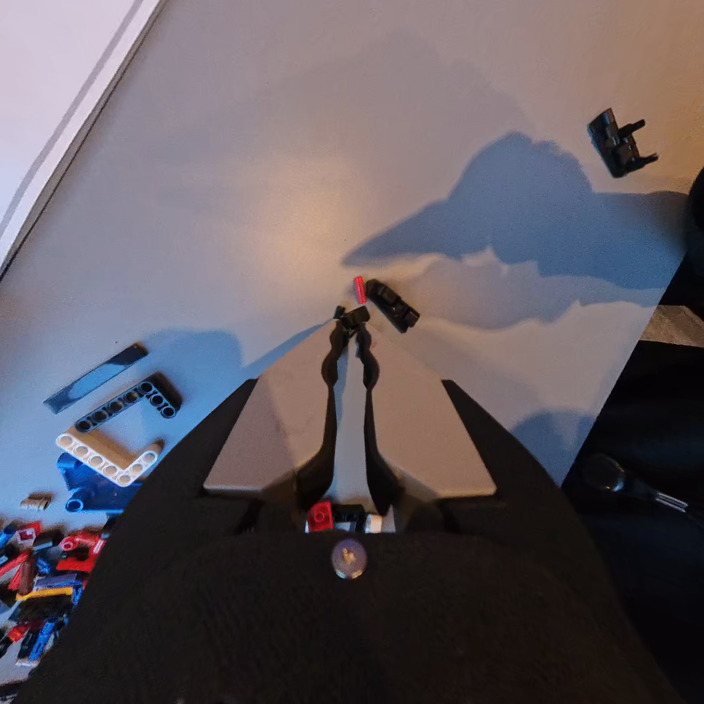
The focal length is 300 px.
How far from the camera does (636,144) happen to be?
0.21 metres

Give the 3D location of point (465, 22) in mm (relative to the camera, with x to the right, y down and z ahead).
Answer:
(62, -181, 162)

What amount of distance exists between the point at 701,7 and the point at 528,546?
0.37 meters

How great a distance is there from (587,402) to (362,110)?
27.3 cm

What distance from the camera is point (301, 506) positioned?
2.89 inches

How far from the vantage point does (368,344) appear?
11.5 centimetres

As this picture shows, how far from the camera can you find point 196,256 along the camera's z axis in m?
0.15

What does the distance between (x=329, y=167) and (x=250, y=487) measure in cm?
15.8

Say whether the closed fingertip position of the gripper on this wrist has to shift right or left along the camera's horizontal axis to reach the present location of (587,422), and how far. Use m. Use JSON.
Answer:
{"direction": "right", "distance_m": 0.202}

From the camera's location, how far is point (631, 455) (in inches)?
9.86

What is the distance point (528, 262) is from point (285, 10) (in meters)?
0.19

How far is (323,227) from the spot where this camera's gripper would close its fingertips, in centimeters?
5.6

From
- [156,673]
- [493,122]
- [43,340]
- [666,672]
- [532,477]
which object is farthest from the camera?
[666,672]

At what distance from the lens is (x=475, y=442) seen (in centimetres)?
7.5

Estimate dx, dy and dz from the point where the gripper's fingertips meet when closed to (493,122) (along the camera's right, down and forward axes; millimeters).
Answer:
(85, -123, 26)

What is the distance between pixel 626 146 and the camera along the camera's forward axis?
19.9cm

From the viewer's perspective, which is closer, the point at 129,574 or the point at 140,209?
the point at 129,574

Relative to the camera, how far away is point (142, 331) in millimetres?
147

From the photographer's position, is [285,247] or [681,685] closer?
[285,247]

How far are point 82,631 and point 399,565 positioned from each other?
0.05m

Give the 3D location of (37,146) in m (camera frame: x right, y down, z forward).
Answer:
(-0.127, -0.083, 0.120)

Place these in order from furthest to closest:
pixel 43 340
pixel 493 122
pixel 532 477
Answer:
pixel 493 122, pixel 43 340, pixel 532 477

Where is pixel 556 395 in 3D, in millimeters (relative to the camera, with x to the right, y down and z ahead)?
(164, 35, 237)

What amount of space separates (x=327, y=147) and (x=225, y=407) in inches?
5.66

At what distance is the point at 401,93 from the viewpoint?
160mm

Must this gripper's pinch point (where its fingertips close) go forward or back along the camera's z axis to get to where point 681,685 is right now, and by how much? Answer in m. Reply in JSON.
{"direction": "forward", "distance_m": 0.045}

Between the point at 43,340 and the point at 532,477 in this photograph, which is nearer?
the point at 532,477
